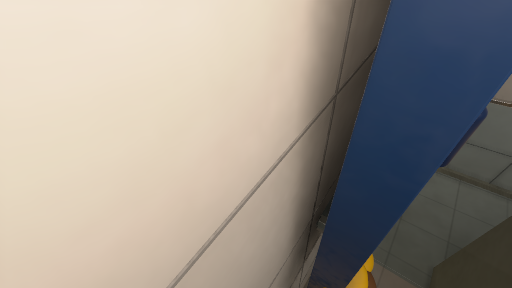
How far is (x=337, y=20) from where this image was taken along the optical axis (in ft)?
0.767

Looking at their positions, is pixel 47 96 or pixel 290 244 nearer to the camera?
pixel 47 96

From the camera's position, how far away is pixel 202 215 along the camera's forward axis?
0.172 metres

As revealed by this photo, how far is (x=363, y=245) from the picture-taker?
31.3 cm

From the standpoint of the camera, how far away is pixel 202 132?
13.6cm

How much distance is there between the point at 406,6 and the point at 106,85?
160mm

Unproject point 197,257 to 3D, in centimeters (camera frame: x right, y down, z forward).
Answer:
(-4.8, 9.3, 18.6)

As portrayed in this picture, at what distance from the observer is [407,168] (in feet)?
0.641

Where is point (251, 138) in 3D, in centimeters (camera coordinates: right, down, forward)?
(-0.4, -0.5, 18.6)

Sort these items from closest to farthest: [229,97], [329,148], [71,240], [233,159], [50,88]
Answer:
[50,88] < [71,240] < [229,97] < [233,159] < [329,148]

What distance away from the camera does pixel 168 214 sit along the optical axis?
0.461 feet

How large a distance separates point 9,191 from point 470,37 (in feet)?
0.704

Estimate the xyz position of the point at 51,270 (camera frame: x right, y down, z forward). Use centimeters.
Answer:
(-8.6, 5.3, 9.5)

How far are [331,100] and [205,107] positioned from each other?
237mm

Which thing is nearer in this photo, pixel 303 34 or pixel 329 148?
pixel 303 34

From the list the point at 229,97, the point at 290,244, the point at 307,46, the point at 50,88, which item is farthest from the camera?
the point at 290,244

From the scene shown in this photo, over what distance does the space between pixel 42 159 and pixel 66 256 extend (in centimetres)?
4.9

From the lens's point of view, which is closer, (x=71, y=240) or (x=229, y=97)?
(x=71, y=240)

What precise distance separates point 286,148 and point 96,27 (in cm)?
20.7

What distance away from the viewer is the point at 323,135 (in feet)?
1.208

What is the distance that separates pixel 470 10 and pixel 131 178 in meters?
0.190

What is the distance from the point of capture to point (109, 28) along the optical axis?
3.09 inches

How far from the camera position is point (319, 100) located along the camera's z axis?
0.937 feet
